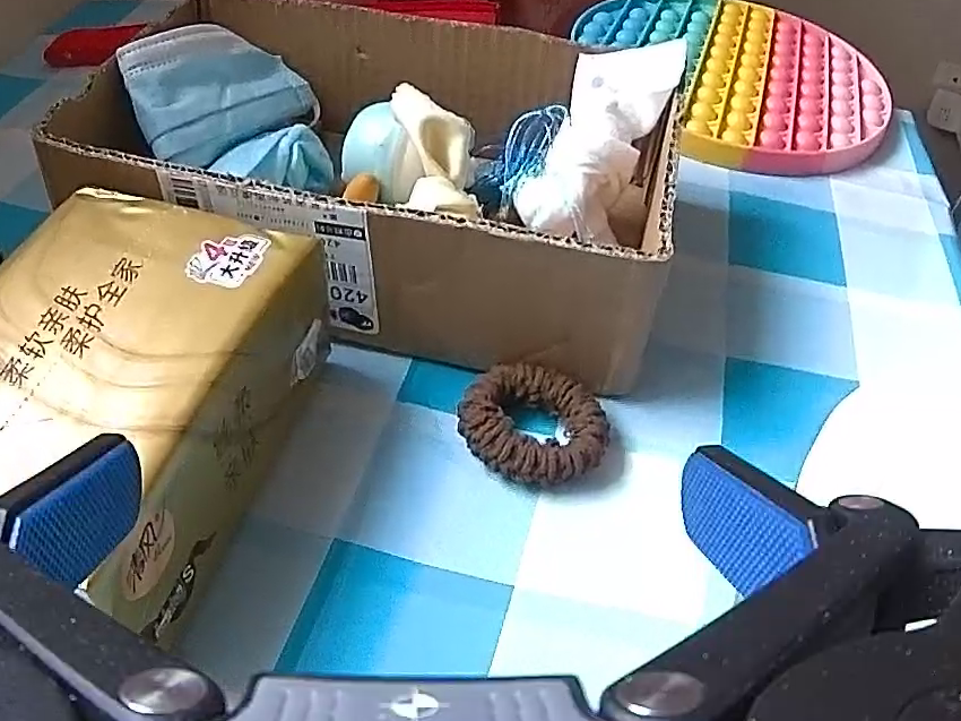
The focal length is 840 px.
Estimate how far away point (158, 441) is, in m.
0.195
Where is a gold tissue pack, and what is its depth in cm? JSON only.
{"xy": [163, 326], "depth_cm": 22.4}
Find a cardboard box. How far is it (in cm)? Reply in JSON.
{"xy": [477, 295], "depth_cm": 26.7}
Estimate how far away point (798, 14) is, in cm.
106.0
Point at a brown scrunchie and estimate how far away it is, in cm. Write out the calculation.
Position in the image: (540, 464)
Edge pixels: (466, 391), (601, 459)
Size in pixels = sqrt((601 - 466)**2 + (459 - 391)**2) = 151 px
Actual size ~ 4.8 cm
Distance from the camera = focal length * actual size / size in pixels = 840 * 4.8 / 151 = 26.7 cm
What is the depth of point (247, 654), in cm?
21.0
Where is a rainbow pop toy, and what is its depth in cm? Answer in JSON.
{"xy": [785, 96], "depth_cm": 43.5}
